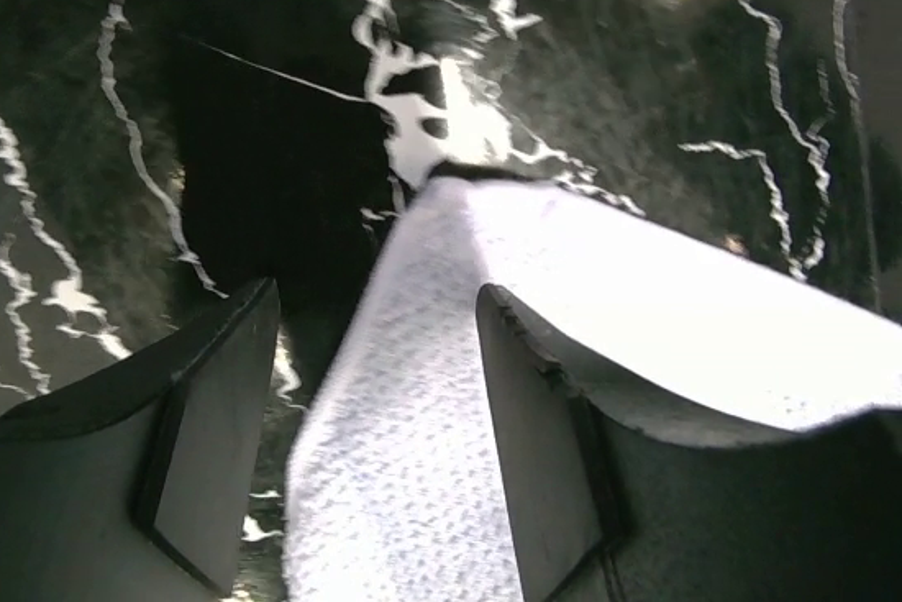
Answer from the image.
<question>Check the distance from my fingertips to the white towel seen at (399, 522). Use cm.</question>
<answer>7.2</answer>
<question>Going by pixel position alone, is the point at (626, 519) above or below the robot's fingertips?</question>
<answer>below</answer>
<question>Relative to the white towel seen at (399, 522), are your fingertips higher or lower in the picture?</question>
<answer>higher</answer>
